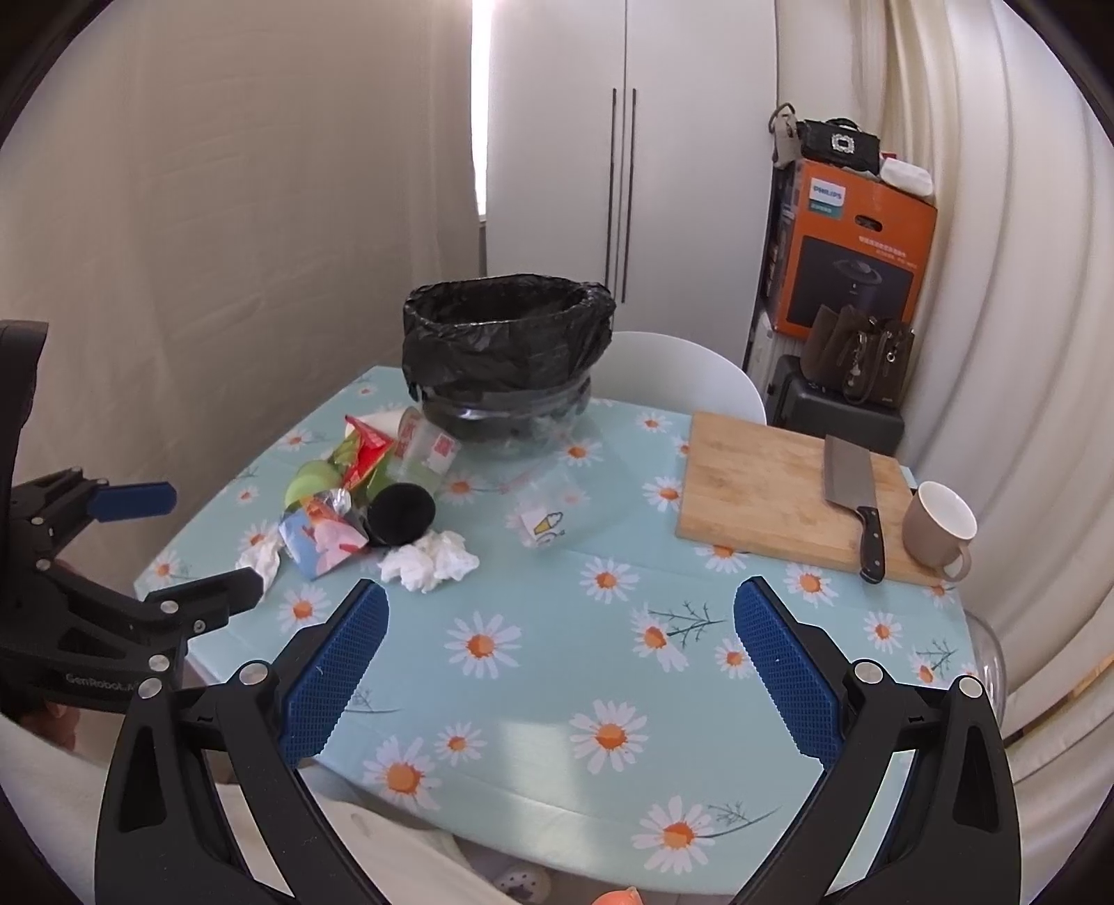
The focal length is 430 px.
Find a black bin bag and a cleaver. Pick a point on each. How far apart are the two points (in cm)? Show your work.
Black bin bag: at (500, 353), depth: about 42.6 cm
Cleaver: at (849, 475), depth: about 48.6 cm
Offset in the image plane: about 47.4 cm
Depth offset = 48.6 - 42.6 = 6.0 cm
Distance = sqrt(offset in the image plane^2 + depth offset^2) = sqrt(47.4^2 + 6.0^2) = 47.8 cm
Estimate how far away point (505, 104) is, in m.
1.102
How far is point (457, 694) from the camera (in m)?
0.301
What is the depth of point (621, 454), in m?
0.555
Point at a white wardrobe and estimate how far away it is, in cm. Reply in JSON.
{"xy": [628, 139], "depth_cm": 108.9}
